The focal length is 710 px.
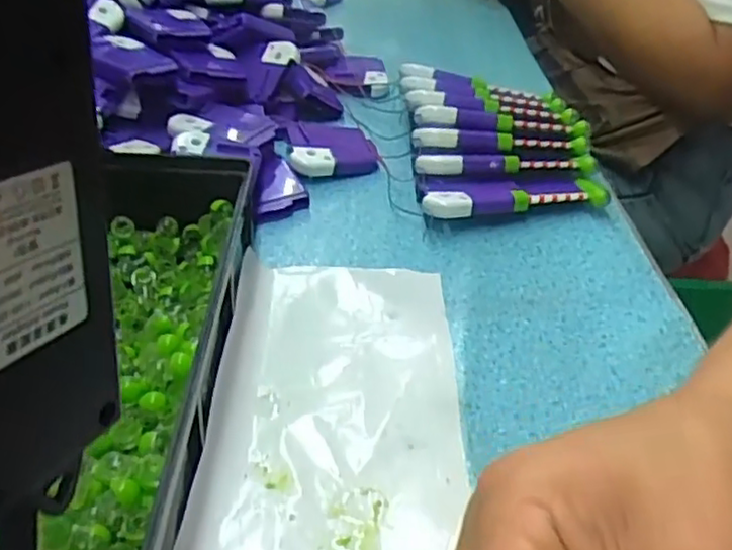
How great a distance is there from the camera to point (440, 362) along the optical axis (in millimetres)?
348

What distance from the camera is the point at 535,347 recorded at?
14.40 inches

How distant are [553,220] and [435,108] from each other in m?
0.112

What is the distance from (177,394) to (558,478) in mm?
167

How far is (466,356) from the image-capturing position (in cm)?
35.4

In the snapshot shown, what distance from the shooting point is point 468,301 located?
389mm

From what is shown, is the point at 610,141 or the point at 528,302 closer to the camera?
the point at 528,302

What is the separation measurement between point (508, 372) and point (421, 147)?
0.589 feet

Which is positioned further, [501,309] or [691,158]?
[691,158]

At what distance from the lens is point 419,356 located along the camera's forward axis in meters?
0.349

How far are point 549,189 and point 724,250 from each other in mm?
630

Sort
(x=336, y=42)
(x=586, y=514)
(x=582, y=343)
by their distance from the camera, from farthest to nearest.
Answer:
(x=336, y=42) → (x=582, y=343) → (x=586, y=514)

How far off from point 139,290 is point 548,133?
28.8 cm

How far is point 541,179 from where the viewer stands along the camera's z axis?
462 millimetres

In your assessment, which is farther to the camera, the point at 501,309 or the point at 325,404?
the point at 501,309

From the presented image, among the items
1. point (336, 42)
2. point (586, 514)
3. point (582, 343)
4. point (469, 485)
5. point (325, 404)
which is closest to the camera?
point (586, 514)

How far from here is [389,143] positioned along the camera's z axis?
1.648 feet

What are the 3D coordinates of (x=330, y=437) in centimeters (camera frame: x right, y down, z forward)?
(-1.6, 7.2, 31.4)

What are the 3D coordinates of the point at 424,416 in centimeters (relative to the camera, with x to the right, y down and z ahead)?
(2.7, 6.5, 32.3)

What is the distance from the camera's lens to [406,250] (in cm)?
42.4

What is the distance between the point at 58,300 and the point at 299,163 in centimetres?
32.0

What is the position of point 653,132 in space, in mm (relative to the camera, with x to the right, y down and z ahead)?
(311, -154, 763)

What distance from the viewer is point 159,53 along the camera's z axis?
484 mm
